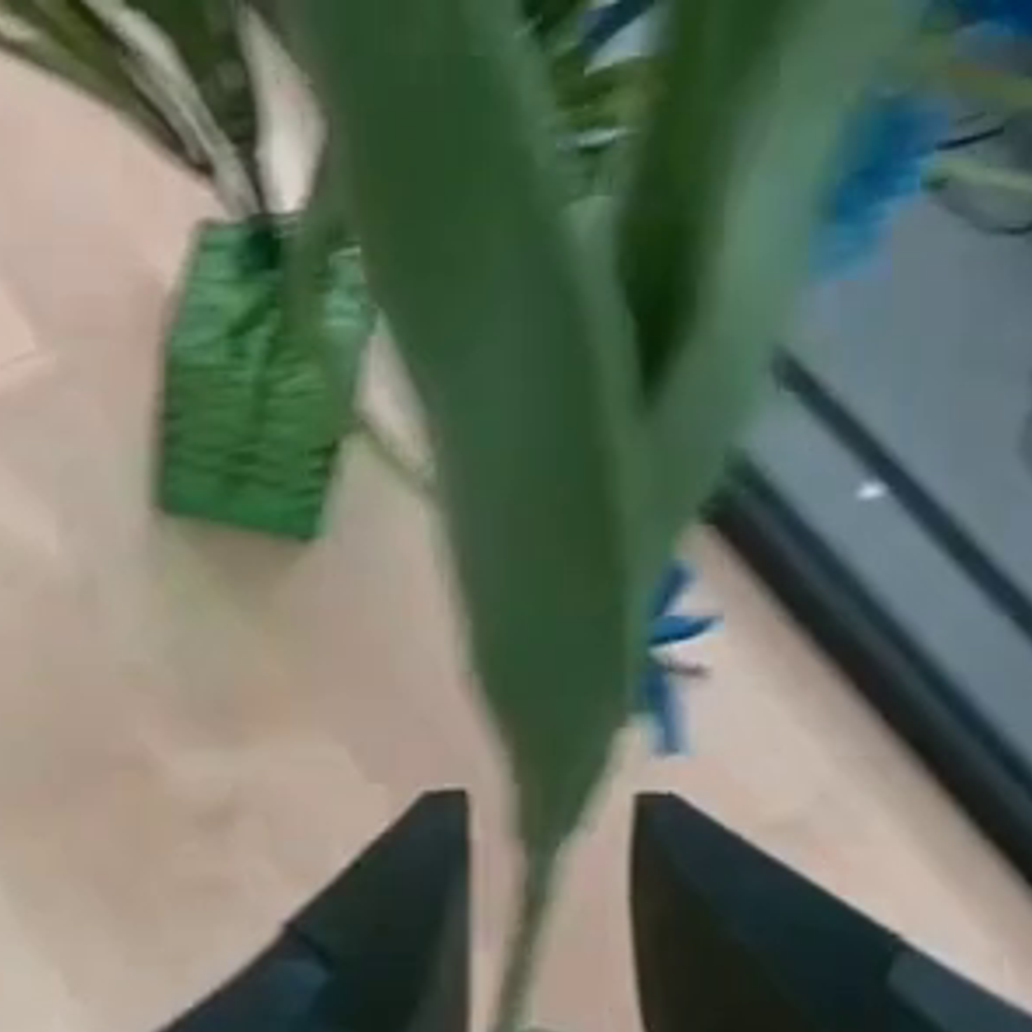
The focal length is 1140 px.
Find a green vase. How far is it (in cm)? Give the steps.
Location: (260, 372)
Edge pixels: (165, 359), (353, 402)
Size in the image = sqrt((353 - 165)**2 + (402 - 359)**2) = 193 px
Actual size ~ 5.0 cm
Depth = focal length * actual size / size in the image = 1140 * 5.0 / 193 = 29.5 cm
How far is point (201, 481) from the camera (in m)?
0.330
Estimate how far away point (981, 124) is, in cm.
224.1
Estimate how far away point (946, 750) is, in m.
0.366
